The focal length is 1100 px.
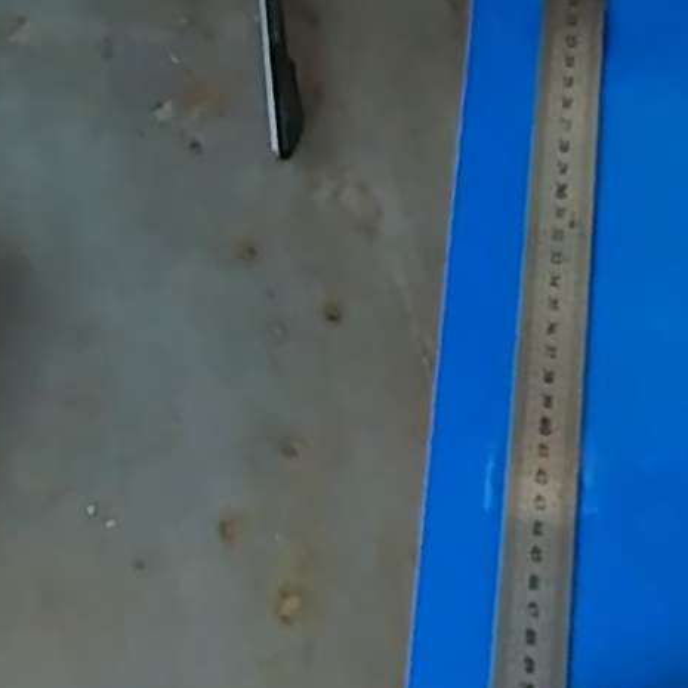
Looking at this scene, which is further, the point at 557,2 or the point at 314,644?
the point at 557,2

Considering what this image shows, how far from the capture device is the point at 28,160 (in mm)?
467

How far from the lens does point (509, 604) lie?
450 millimetres

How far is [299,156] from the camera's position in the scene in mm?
468

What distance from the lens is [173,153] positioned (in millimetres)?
468

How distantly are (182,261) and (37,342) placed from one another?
6.9 cm

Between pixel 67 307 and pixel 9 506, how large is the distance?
0.083 metres

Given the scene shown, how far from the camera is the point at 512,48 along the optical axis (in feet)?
1.584

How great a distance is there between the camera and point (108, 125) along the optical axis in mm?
468

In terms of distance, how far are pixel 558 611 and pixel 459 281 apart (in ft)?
0.436

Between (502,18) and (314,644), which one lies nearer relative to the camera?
(314,644)

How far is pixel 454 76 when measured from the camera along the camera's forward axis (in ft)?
1.584

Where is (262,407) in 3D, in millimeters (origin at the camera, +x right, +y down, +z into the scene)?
(-33, 25, 454)

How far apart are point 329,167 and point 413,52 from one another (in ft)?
0.218

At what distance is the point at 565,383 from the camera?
46.1 centimetres

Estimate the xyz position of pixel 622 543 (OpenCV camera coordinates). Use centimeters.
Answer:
(11.2, 7.9, 47.3)

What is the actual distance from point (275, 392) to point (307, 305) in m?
0.038

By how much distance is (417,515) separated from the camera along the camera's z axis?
0.451m

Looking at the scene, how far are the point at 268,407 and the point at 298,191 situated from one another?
92 millimetres

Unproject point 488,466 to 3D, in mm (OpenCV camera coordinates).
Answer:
(57, 47, 456)
